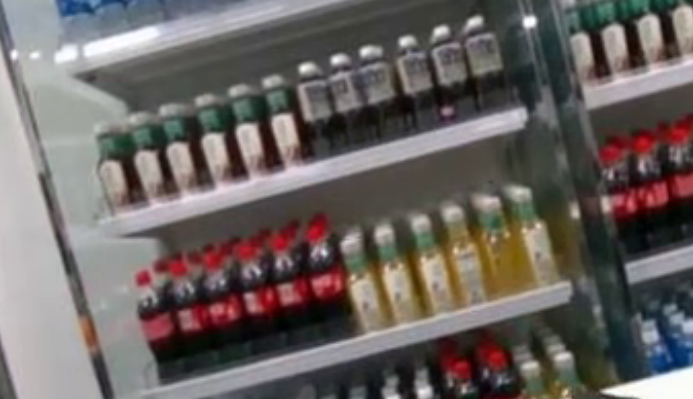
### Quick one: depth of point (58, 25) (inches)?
I'd say 57.5 in.

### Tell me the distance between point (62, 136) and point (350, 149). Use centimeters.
roughly 55.6 cm

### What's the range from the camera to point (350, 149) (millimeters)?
Roughly 1370 mm from the viewpoint.

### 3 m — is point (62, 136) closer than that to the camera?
Yes

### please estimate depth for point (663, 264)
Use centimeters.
125.9 cm, roughly.

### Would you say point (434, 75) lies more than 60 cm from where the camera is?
Yes

